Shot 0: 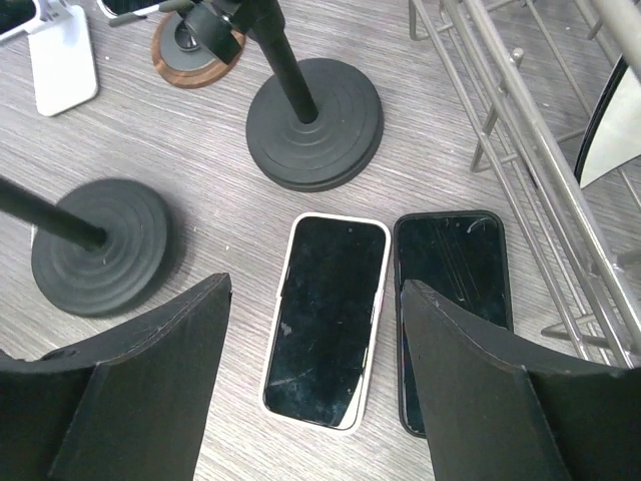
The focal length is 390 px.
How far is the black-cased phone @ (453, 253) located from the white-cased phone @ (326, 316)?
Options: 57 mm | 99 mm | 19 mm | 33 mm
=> 99 mm
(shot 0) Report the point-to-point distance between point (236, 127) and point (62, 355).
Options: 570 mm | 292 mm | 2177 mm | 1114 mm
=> 292 mm
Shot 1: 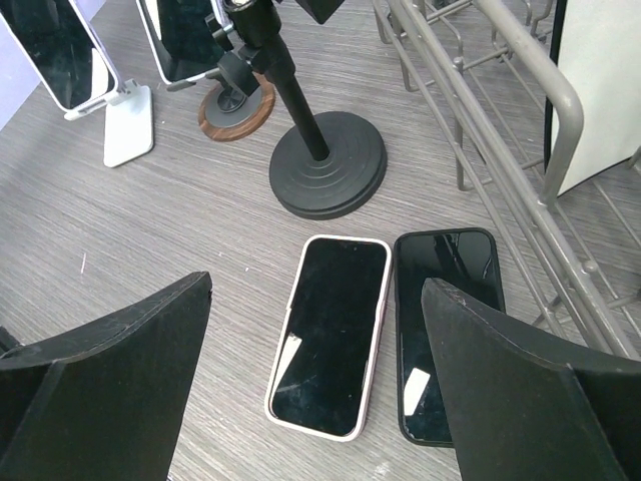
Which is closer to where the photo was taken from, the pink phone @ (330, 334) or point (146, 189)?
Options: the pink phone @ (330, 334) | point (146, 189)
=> the pink phone @ (330, 334)
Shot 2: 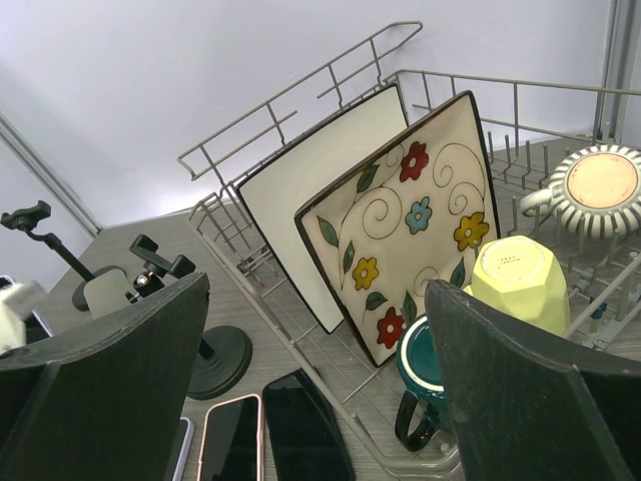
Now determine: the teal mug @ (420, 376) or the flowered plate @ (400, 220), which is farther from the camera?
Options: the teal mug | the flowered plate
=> the flowered plate
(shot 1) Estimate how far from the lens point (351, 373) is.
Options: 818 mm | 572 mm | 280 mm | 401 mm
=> 280 mm
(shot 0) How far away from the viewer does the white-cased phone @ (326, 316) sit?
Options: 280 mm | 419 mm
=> 280 mm
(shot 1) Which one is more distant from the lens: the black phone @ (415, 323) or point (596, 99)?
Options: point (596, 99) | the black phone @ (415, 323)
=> the black phone @ (415, 323)
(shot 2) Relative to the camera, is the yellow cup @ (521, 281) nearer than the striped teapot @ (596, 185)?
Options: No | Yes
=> Yes
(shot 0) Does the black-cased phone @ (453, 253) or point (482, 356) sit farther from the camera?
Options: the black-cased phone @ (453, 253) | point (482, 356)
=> the black-cased phone @ (453, 253)
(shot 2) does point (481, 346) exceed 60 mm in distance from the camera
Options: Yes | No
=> Yes
